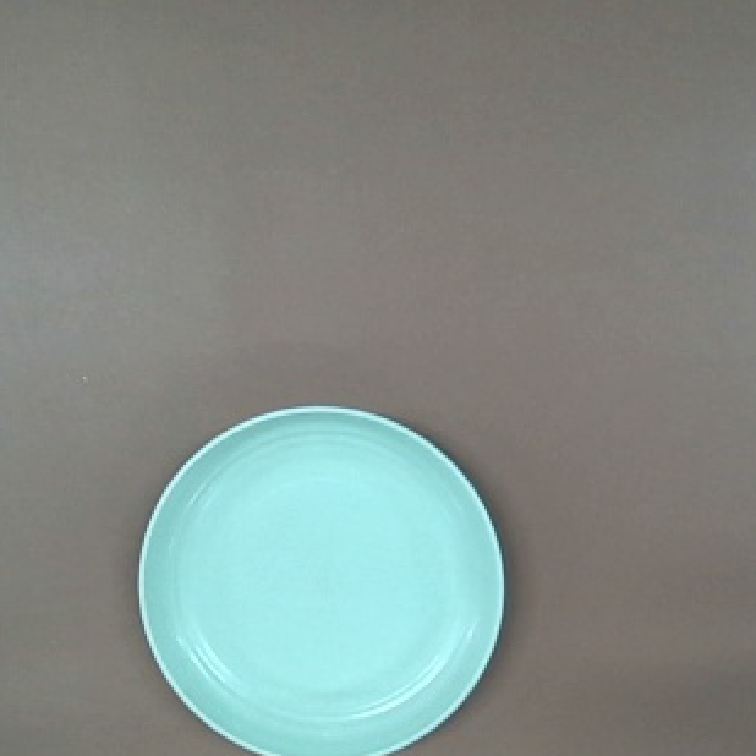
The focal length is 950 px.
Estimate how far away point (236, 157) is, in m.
0.513
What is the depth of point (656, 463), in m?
0.525
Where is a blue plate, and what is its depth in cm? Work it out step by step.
Position in the image: (319, 566)
Edges: (193, 457), (449, 713)
Size in the image = √((449 - 193)² + (713 - 457)²) = 362 px
Physical size ≈ 19.8 cm
Distance = focal length × physical size / size in the image = 950 × 19.8 / 362 = 52.0 cm
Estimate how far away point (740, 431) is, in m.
0.521
